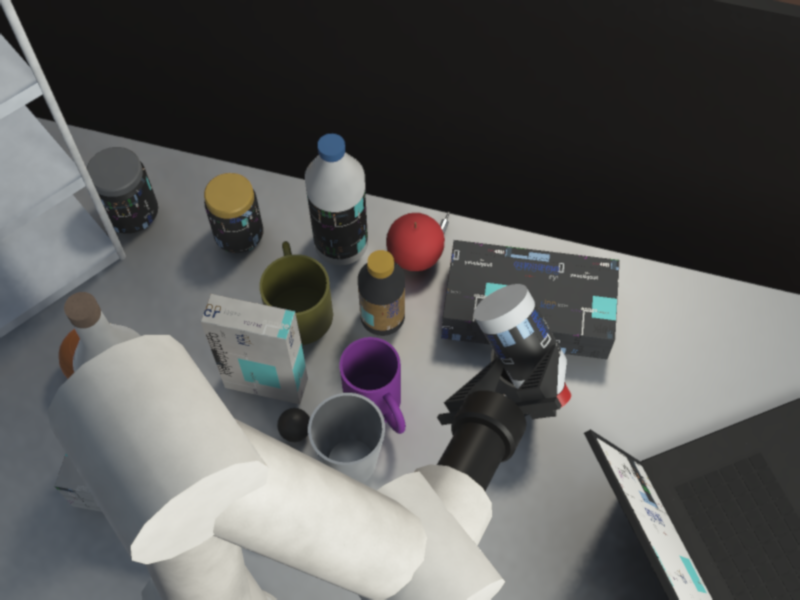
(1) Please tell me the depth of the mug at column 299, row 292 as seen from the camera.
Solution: 134 centimeters, roughly.
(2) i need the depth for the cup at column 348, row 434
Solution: Somewhere near 124 centimeters.
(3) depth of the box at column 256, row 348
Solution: Roughly 116 centimeters from the viewpoint.
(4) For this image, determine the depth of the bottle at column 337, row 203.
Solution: About 124 centimeters.
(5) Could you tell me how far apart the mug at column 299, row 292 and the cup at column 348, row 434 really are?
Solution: Approximately 20 centimeters.
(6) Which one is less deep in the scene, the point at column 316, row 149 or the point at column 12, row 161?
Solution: The point at column 12, row 161, I think.
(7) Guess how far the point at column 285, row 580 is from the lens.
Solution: Roughly 118 centimeters.
